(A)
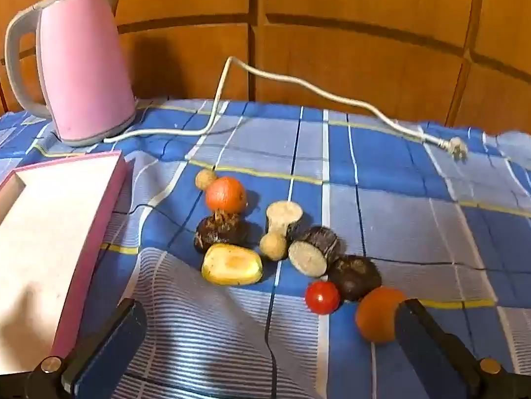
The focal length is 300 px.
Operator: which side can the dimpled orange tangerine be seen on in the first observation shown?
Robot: right
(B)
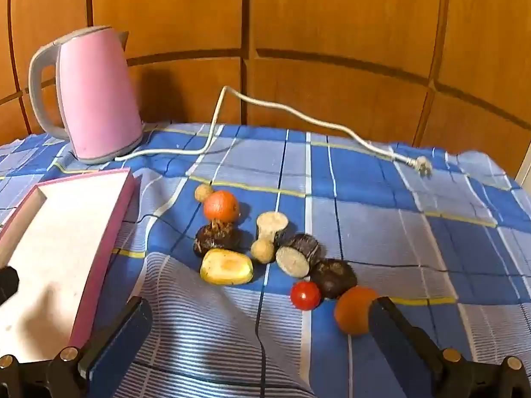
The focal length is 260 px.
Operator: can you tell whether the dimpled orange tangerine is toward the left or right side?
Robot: right
